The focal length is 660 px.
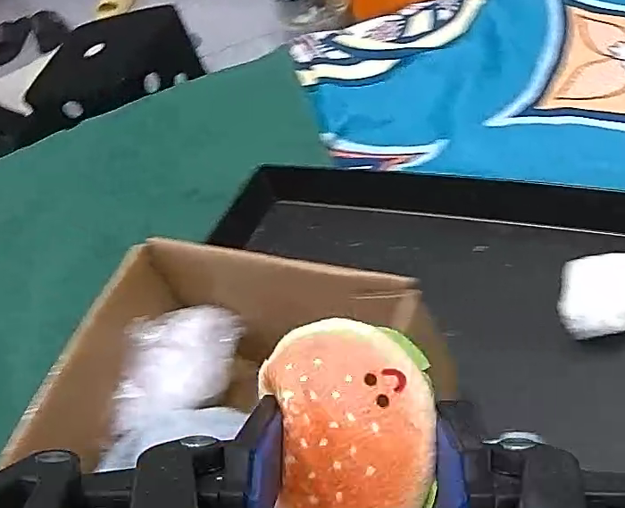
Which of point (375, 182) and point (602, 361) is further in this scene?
point (375, 182)

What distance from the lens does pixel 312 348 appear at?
0.136 metres

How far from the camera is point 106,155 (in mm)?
585

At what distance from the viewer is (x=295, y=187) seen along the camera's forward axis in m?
0.463

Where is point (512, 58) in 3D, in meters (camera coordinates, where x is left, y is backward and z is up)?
(-0.158, -0.497, 0.156)

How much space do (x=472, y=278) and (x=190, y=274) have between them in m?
0.163

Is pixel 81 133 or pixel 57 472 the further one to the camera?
pixel 81 133

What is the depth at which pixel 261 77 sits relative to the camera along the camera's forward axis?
58.8 cm

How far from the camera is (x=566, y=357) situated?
32.7 cm

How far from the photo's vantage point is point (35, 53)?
1888 millimetres

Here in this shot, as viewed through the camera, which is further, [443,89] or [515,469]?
[443,89]

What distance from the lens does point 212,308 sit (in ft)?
1.113

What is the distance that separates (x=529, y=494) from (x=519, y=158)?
1.255 ft

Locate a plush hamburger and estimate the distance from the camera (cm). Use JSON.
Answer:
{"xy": [356, 454], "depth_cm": 12.4}

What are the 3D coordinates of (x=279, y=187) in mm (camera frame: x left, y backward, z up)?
(23, -471, 47)

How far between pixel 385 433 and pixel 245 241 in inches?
13.50

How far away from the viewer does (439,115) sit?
48.0cm

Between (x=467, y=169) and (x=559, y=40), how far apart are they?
0.158 meters
